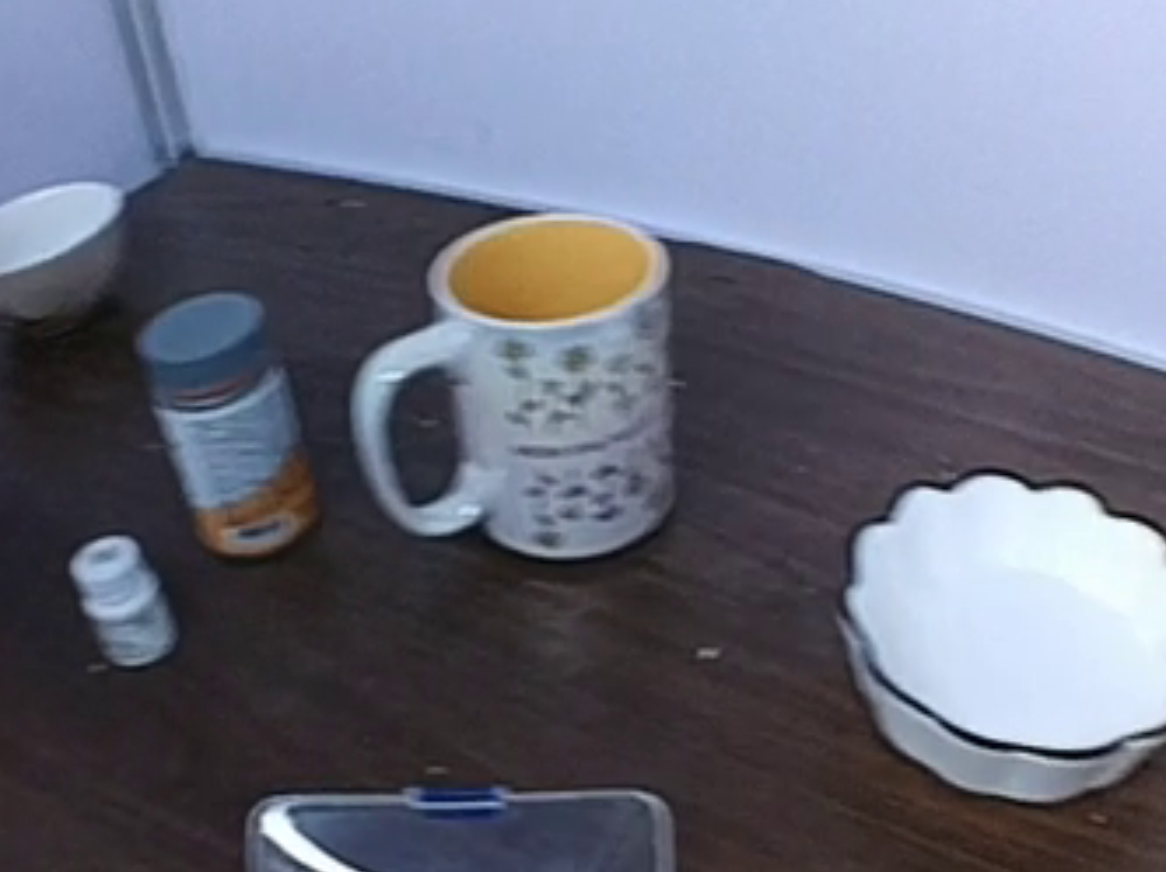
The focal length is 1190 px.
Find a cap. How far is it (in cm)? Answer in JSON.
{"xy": [211, 341], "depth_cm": 44.8}
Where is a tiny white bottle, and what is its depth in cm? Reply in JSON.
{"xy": [124, 604], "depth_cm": 45.5}
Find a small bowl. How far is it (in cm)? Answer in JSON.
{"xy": [1027, 649], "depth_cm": 42.6}
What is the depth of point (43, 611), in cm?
50.7
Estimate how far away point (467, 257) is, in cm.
45.8
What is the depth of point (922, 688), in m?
0.42
